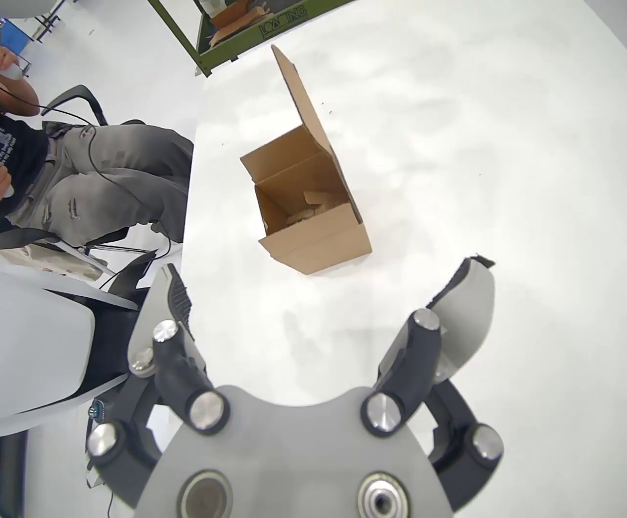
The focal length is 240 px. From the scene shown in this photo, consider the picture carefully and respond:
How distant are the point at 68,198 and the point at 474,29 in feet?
3.09

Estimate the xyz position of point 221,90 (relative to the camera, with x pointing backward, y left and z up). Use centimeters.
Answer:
(-42.8, 15.8, 28.5)

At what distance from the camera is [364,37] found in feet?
1.07

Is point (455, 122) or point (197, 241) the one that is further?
point (197, 241)

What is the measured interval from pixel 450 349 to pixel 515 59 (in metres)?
0.36

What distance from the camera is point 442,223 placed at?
9.09 inches

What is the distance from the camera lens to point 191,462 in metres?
0.05

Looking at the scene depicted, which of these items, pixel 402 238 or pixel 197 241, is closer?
pixel 402 238

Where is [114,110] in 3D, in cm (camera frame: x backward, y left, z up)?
(-180.9, 156.1, 108.7)

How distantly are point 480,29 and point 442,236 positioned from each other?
27.6 cm

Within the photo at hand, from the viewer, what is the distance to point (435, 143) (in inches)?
9.95

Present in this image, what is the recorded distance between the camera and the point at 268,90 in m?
0.38

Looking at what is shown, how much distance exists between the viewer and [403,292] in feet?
0.74

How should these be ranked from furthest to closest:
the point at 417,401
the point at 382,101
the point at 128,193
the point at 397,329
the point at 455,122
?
the point at 128,193 > the point at 382,101 > the point at 455,122 > the point at 397,329 > the point at 417,401

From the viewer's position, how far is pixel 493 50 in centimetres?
25.2

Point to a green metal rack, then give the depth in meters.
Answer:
[234, 29], 0.709 meters

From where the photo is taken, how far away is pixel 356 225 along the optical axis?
0.20 metres

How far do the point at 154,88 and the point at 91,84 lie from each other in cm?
116.8
